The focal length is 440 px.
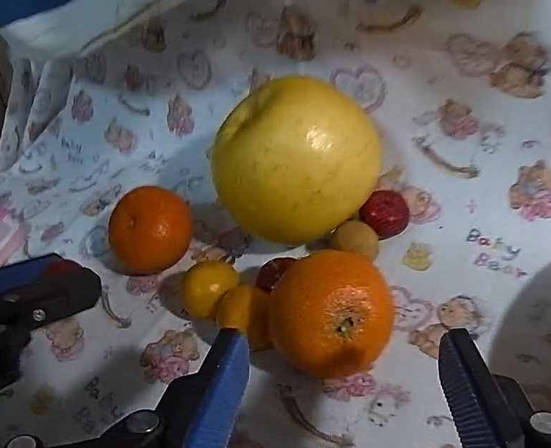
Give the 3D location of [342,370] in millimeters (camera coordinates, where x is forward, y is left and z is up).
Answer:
(155, -24, -55)

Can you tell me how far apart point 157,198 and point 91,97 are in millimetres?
220

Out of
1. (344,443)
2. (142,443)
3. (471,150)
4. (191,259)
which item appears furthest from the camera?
(191,259)

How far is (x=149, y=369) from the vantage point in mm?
197

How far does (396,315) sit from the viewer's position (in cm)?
19.1

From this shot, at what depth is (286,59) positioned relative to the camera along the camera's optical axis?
0.260 metres

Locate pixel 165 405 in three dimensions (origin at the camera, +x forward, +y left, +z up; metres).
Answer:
(0.087, 0.025, -0.039)

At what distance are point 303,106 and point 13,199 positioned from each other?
343 mm

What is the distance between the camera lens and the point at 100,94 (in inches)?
14.92

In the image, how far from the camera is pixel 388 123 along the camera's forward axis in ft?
0.808

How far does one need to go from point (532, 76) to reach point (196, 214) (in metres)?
0.213

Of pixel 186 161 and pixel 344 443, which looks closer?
pixel 344 443

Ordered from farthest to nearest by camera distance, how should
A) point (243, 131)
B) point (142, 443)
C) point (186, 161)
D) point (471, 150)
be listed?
1. point (186, 161)
2. point (471, 150)
3. point (243, 131)
4. point (142, 443)

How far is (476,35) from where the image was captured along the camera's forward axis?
17.9 cm

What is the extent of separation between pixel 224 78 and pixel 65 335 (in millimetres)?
199

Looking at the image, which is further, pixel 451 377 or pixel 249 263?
pixel 249 263

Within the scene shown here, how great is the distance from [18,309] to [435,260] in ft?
0.628

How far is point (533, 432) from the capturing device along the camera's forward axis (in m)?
0.065

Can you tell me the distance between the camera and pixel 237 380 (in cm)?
10.6

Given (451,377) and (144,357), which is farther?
(144,357)

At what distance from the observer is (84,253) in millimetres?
276

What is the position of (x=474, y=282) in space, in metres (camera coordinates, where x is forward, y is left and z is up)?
(0.193, -0.095, -0.029)

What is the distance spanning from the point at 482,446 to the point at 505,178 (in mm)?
182
